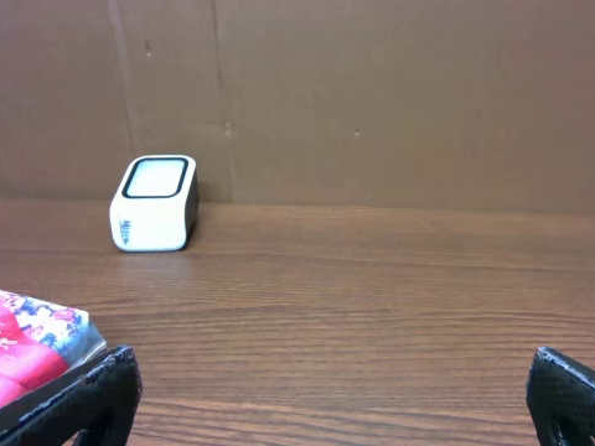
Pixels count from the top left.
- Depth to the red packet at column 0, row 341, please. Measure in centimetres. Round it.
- About 29 centimetres.
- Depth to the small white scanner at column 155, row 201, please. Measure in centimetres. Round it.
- About 50 centimetres.
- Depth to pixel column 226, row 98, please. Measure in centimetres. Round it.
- About 59 centimetres.
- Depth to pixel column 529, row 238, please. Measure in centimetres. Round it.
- About 53 centimetres.
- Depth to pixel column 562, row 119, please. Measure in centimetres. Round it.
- About 54 centimetres.
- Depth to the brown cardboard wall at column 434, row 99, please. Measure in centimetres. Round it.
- About 56 centimetres.
